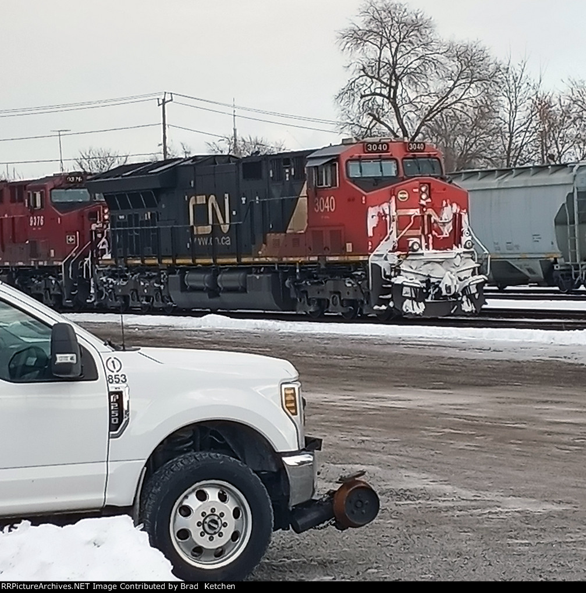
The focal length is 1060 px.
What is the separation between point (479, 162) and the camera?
56.2 m

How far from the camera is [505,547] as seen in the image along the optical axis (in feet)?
21.6

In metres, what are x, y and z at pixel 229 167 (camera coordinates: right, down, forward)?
(-1.47, -3.01, 24.56)

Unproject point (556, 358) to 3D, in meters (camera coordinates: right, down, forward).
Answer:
(3.86, 0.92, 15.52)

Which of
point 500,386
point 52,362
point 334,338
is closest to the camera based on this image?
point 52,362

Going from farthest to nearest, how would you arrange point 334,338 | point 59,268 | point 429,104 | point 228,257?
point 429,104 → point 59,268 → point 228,257 → point 334,338

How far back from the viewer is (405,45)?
5453 cm

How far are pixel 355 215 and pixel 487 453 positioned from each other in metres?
12.7

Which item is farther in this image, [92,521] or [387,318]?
[387,318]

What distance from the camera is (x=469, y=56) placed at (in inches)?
2109

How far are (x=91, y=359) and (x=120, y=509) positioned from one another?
83 cm

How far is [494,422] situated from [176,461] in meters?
5.66

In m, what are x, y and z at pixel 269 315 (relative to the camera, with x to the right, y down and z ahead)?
(-0.55, 0.46, 24.95)

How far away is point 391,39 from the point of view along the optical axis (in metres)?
54.6

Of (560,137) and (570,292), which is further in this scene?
(560,137)

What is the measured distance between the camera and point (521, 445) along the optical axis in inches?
382

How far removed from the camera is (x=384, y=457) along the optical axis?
935 cm

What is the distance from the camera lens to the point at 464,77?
5356 cm

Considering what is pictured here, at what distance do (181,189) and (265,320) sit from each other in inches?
203

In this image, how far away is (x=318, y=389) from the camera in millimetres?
13492

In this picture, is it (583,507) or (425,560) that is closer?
(425,560)

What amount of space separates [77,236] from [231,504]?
2481 cm

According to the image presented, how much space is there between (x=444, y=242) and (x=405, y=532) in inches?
605
